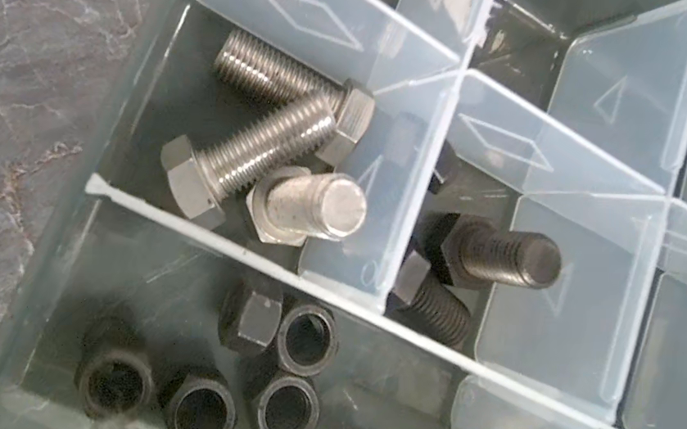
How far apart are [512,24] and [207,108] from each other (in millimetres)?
123

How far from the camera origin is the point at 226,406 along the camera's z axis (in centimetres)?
16.2

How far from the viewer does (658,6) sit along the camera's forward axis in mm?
199

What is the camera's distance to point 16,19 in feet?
0.476

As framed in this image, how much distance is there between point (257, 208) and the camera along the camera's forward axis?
167 millimetres

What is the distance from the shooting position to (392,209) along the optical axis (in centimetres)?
14.1

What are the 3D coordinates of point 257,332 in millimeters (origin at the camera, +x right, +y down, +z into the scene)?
(-25, 31, 156)

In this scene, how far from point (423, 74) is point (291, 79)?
0.127 feet

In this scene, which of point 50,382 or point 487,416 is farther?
point 487,416

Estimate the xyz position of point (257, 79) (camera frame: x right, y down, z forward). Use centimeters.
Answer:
(-2.7, -3.8, 16.1)

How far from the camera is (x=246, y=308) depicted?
0.155 metres

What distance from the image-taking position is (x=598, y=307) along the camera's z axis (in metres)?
0.178

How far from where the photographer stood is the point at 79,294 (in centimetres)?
15.2

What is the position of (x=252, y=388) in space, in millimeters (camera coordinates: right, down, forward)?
(-29, 50, 172)

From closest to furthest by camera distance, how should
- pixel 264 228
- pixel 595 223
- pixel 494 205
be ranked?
1. pixel 264 228
2. pixel 595 223
3. pixel 494 205

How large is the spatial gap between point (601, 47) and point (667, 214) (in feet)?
0.233

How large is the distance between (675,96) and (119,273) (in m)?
0.172

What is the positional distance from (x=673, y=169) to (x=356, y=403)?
0.114m

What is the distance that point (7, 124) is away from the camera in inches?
5.72

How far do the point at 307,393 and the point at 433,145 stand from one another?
81 millimetres

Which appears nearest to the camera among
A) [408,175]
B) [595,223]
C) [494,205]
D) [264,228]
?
[408,175]

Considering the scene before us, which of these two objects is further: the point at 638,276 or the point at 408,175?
the point at 638,276

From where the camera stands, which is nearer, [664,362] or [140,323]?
[140,323]
